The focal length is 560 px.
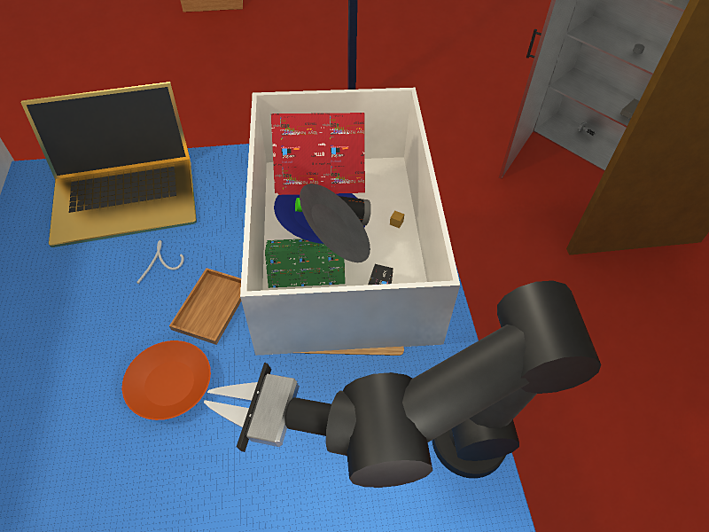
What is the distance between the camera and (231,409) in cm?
79.6

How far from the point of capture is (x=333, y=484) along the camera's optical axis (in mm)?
1031

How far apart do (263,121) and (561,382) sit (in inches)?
39.09

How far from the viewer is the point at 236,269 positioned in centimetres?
132.4

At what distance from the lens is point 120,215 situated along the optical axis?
1.406m

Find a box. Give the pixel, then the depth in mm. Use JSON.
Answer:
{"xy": [318, 152], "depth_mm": 1227}

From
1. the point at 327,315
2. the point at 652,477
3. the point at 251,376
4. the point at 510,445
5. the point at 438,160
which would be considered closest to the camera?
the point at 510,445

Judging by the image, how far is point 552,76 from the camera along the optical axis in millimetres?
2481

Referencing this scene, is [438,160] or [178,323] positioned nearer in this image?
[178,323]

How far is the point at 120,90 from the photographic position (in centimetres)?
138.0

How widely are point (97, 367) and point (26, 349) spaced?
164 millimetres

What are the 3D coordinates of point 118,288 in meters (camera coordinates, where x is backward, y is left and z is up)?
(-1.286, 0.538, -0.051)

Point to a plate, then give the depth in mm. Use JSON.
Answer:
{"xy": [334, 222], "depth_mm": 1186}

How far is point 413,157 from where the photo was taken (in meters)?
1.409

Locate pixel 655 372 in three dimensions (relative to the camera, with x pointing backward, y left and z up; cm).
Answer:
(-195.3, -104.1, -36.9)

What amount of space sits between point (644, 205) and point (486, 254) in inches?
23.48

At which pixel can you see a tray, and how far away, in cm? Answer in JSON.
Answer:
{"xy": [208, 307], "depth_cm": 125.6}

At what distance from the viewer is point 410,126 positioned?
4.678 feet

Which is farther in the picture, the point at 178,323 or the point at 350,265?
the point at 350,265

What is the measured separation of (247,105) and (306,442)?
6.970 feet
